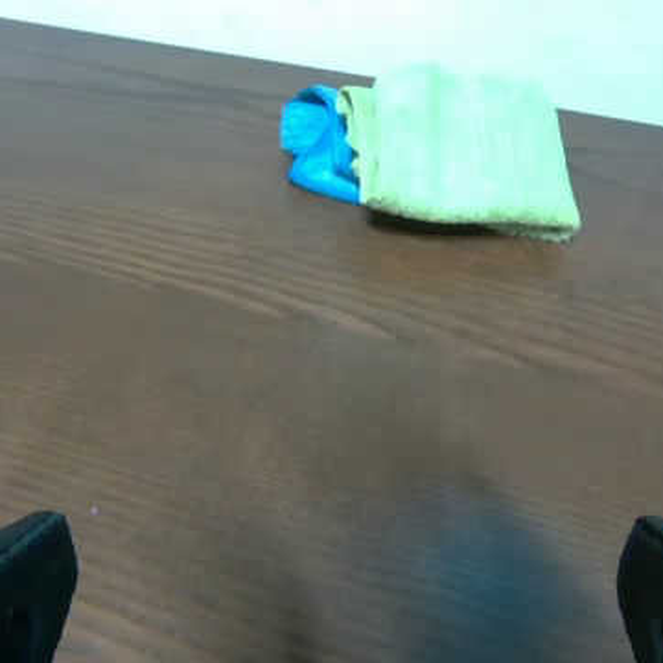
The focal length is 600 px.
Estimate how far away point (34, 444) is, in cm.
26.5
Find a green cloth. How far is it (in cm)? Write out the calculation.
Pixel: (453, 137)
Edge pixels: (348, 130), (565, 163)
Size in the image = sqrt((565 - 348)^2 + (163 - 130)^2) = 219 px
Real size: about 14.3 cm
Depth = focal length * real size / size in the image = 600 * 14.3 / 219 = 39.2 cm
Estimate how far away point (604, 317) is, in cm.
35.2
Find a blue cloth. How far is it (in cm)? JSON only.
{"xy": [314, 144], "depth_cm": 42.4}
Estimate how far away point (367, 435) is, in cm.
28.0
